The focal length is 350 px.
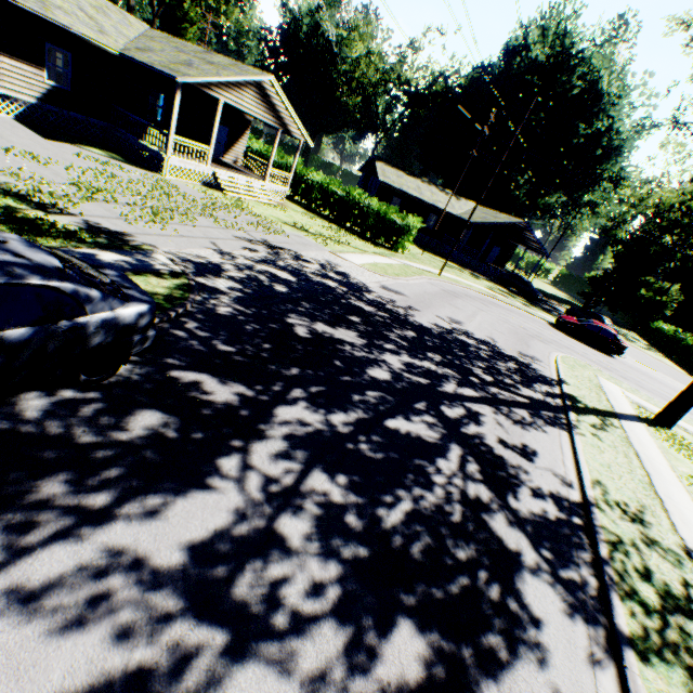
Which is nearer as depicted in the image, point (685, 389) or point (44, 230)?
point (44, 230)

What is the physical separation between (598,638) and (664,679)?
0.76 meters

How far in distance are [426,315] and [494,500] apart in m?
9.77

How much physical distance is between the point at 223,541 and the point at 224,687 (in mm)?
1224

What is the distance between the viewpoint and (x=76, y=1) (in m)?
17.3

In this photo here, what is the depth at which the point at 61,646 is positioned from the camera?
2.71 m

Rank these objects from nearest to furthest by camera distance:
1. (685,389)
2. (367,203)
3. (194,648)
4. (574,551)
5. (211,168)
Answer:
(194,648)
(574,551)
(685,389)
(211,168)
(367,203)

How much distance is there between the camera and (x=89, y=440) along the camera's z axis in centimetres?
425

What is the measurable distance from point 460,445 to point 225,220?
13622 mm

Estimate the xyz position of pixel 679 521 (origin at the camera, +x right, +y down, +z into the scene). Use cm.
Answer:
(782, 410, 813)

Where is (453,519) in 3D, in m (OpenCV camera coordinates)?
(1.69, 2.74, 5.50)

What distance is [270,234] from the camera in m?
16.6

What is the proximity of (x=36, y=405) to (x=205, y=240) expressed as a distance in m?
9.03

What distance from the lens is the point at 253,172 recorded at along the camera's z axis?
27.3m

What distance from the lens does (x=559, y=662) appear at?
4.20 metres

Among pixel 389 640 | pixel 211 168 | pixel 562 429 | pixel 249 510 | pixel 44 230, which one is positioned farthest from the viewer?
pixel 211 168

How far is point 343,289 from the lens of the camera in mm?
13578

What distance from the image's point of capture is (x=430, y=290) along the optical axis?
66.2 feet

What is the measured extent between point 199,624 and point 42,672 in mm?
1093

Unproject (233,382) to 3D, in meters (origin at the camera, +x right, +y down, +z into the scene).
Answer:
(-2.03, 0.65, 6.23)

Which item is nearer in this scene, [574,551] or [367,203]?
[574,551]

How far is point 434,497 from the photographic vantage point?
5750mm

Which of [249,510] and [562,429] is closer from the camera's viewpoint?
[249,510]
